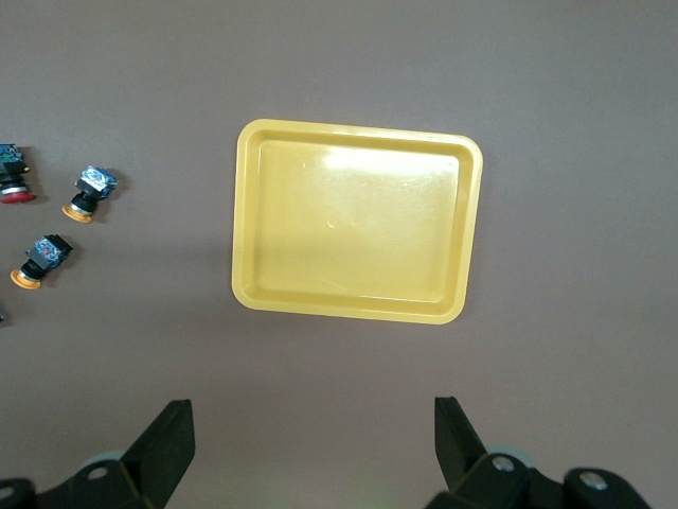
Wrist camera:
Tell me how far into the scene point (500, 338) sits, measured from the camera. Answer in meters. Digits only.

0.617

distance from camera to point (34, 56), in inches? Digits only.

22.4

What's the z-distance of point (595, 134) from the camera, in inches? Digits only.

22.4

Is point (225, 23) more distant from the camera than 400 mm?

Yep.

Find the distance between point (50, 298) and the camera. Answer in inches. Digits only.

24.5

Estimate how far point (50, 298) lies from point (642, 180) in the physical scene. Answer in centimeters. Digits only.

89.3

